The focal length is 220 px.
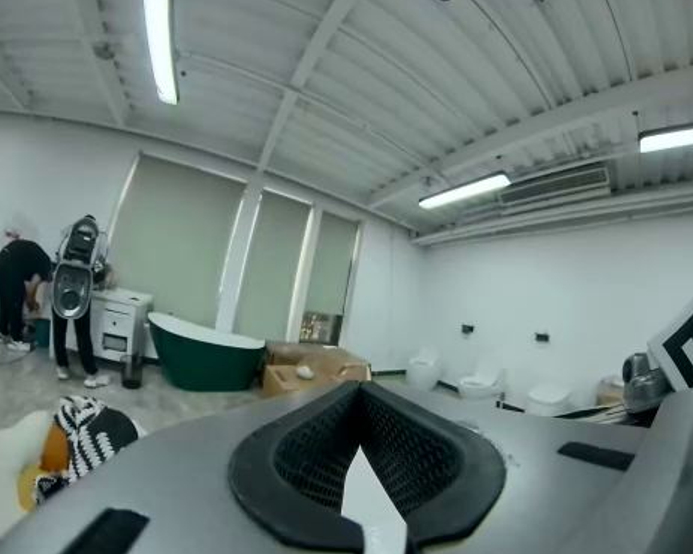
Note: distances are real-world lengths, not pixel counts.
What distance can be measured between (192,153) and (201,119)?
58.3 cm

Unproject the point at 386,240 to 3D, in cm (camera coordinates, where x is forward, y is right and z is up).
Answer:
(379.8, 69.0, 62.9)

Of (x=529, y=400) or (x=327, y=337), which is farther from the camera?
(x=327, y=337)

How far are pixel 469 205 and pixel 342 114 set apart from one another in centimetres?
234.4

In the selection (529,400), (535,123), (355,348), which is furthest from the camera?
(355,348)

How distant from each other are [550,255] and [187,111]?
181.14 inches

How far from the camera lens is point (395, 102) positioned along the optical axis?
1591 millimetres

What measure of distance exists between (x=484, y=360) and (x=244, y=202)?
376.3cm

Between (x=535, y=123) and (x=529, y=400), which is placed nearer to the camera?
(x=535, y=123)

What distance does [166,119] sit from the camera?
1.92 meters

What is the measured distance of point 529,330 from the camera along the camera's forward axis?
2.36 meters

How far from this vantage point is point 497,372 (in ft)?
7.81

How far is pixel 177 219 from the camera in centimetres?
236.3

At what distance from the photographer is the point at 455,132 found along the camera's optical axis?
1764 millimetres

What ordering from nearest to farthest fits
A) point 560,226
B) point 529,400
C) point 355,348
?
point 529,400
point 560,226
point 355,348

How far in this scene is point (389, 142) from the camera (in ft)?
6.03

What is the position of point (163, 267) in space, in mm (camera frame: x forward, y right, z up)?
(2280, -2164, 105)

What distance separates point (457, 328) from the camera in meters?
3.30

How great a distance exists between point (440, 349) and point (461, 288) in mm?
1070

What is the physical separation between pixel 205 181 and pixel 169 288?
1.40m

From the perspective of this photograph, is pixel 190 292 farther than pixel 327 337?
No

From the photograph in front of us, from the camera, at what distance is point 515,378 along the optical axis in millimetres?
2363

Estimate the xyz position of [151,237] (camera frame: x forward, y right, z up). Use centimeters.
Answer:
(220.9, -231.8, 45.9)
